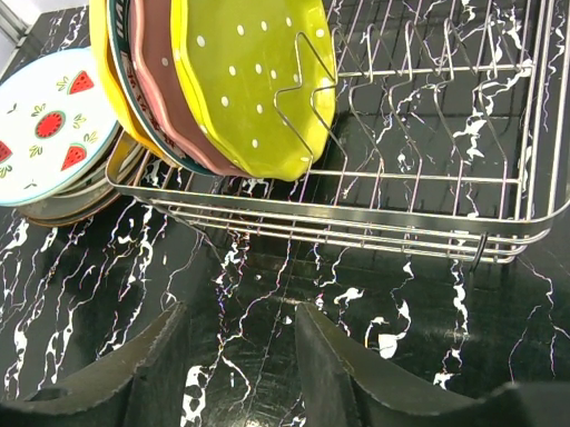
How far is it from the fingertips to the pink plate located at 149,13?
24.0 cm.
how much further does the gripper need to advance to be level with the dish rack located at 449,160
21.2 cm.
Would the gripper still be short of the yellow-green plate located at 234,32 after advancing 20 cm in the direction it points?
Yes.
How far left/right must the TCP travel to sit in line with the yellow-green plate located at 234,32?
Left by 0.7 cm.
